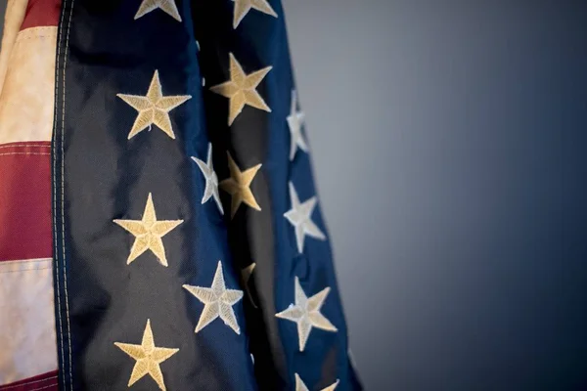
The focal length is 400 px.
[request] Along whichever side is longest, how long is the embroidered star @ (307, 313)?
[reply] Looks like 53 millimetres.
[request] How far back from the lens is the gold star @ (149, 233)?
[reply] Roughly 236 millimetres from the viewpoint.
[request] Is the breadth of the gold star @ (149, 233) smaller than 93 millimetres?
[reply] yes
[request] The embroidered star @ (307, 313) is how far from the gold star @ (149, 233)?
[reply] It comes to 124 millimetres.
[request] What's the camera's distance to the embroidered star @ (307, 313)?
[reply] 285 millimetres, roughly.
